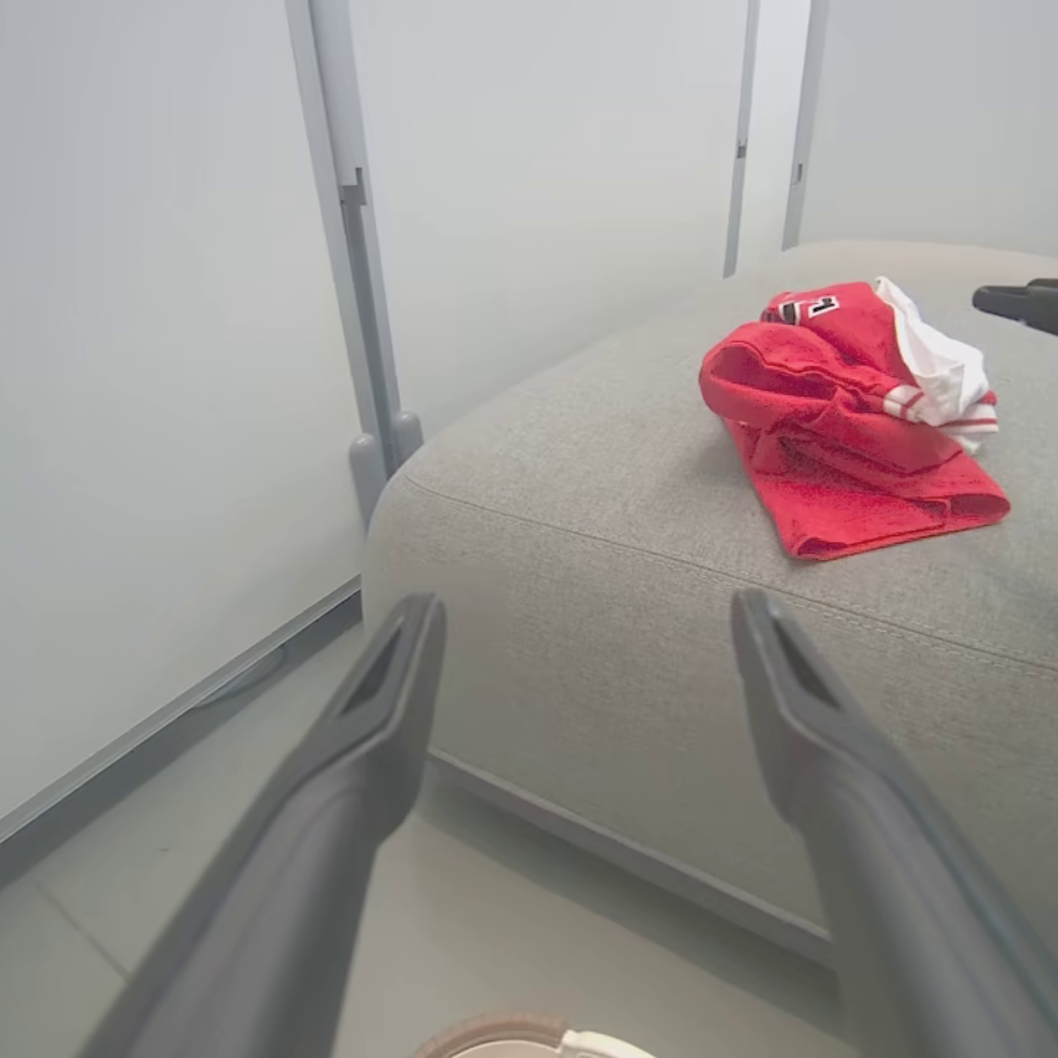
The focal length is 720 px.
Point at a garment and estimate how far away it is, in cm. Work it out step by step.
Location: (845, 391)
Edges: (735, 441), (989, 386)
Apparent span = sqrt((989 - 735)^2 + (441 - 386)^2) = 260 px
Actual span ≈ 14.2 cm
Distance from the camera = focal length * actual span / apparent span = 720 * 14.2 / 260 = 39.3 cm
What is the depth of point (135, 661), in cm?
64.0
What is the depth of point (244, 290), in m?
0.639
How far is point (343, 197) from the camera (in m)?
0.713
